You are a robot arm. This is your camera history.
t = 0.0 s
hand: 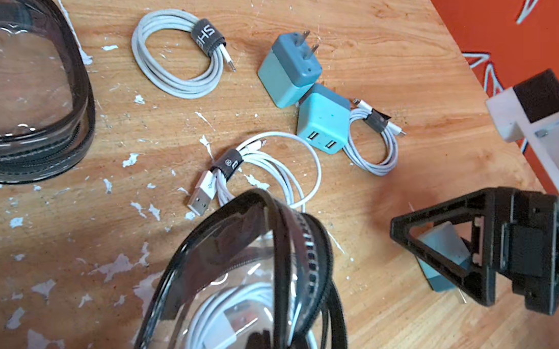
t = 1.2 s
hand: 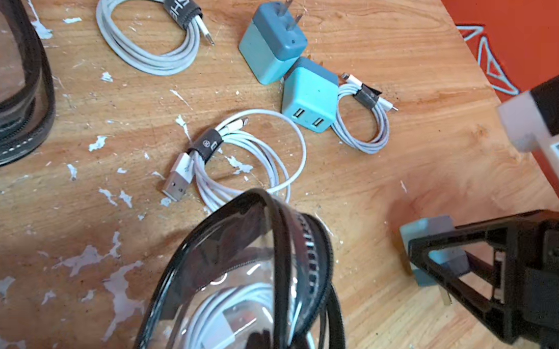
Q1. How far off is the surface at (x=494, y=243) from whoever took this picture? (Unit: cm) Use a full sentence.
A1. The z-distance from the camera to the surface at (x=494, y=243) is 22.4 centimeters.

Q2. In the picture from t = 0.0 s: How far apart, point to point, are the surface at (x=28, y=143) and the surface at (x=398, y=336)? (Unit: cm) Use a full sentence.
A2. Between the surface at (x=28, y=143) and the surface at (x=398, y=336), the distance is 26.5 centimeters.

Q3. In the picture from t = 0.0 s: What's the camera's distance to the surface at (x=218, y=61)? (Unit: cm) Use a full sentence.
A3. The range from the camera to the surface at (x=218, y=61) is 27.0 centimeters.

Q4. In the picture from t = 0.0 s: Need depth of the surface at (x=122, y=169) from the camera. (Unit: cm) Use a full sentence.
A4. The distance between the camera and the surface at (x=122, y=169) comes out to 21.3 centimeters.

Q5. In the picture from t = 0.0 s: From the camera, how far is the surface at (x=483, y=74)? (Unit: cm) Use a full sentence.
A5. The z-distance from the camera to the surface at (x=483, y=74) is 60.3 centimeters.

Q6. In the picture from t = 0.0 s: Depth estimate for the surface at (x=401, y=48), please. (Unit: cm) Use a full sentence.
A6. The surface at (x=401, y=48) is at a depth of 45.3 centimeters.

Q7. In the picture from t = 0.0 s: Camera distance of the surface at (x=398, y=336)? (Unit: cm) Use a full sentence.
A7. The camera depth at the surface at (x=398, y=336) is 26.4 centimeters.

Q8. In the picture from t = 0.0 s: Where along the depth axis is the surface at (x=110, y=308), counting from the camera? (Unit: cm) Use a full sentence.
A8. The surface at (x=110, y=308) lies at roughly 18.3 centimeters from the camera.

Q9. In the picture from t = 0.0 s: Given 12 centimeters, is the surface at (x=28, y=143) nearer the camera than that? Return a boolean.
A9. False

